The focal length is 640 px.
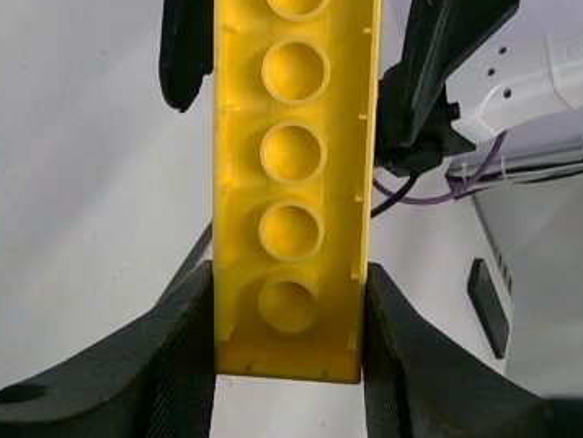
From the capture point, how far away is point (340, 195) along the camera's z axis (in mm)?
126

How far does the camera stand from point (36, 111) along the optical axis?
1.159ft

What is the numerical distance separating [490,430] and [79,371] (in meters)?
0.060

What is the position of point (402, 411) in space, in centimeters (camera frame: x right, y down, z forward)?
(1.3, 2.3, 7.6)

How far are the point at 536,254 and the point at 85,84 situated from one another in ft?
3.013

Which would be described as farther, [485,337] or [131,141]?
[485,337]

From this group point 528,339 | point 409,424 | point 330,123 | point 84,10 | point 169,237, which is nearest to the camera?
point 409,424

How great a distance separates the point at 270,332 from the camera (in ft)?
0.435

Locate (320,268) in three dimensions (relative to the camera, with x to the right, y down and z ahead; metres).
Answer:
(0.006, 0.010, 0.129)

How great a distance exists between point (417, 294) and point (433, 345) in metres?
0.679

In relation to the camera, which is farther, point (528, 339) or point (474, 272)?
point (528, 339)

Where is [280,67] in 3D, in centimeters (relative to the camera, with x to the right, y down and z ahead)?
(-0.2, -2.9, 12.2)

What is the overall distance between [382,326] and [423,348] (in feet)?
0.038

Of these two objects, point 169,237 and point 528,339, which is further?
point 528,339

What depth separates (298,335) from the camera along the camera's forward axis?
13.2 cm

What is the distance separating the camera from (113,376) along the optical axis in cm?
8.3

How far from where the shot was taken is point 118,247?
0.389 m

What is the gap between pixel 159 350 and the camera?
9.3 centimetres

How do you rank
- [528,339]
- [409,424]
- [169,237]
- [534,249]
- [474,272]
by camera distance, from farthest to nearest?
[528,339]
[534,249]
[474,272]
[169,237]
[409,424]

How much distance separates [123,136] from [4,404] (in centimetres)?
35.2

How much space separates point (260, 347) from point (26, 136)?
26.2 centimetres

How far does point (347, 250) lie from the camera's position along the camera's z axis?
0.128 metres

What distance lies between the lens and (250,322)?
0.133 metres
